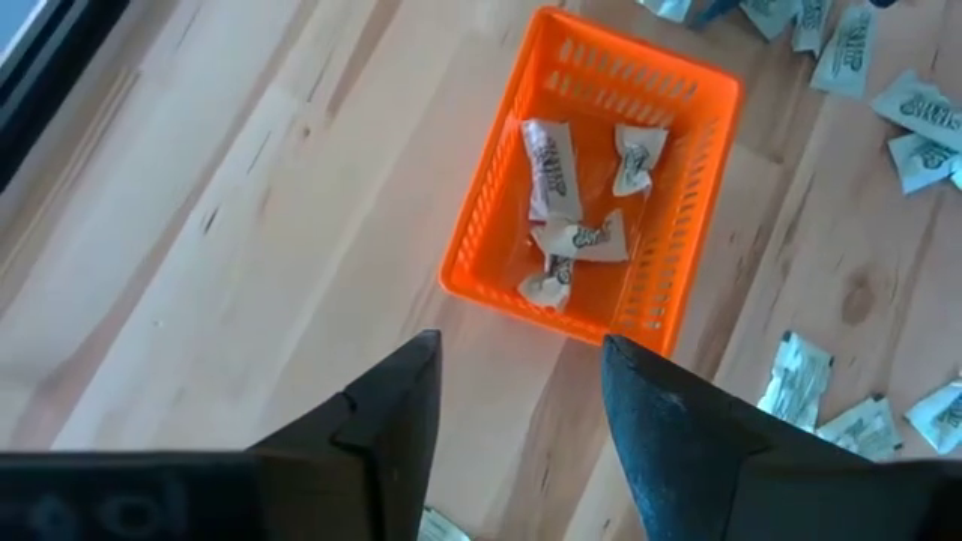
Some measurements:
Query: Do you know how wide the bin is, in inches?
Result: 4.5 inches
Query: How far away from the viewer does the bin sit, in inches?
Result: 11.4 inches
